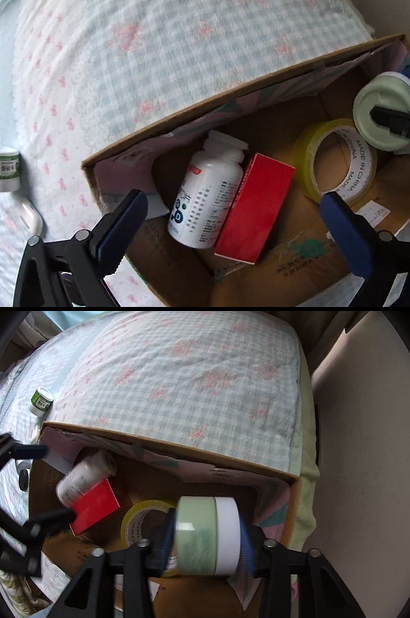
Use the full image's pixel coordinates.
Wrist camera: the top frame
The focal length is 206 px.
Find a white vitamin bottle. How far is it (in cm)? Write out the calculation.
Position in the image: (206, 197)
Edges: (182, 181), (233, 201)
Size in the image = √((233 − 182)² + (201 − 181)²) = 55 px
Real size ≈ 4.7 cm
Distance from the camera = focal length × real size / size in the image = 206 × 4.7 / 55 = 17.6 cm
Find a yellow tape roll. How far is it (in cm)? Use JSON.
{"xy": [335, 160], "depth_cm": 22.7}
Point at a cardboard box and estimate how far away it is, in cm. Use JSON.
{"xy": [182, 127], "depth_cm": 12.5}
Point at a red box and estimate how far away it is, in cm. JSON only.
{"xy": [255, 207], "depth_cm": 17.3}
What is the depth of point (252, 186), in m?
0.17
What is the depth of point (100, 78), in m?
0.20
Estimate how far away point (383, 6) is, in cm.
32.1
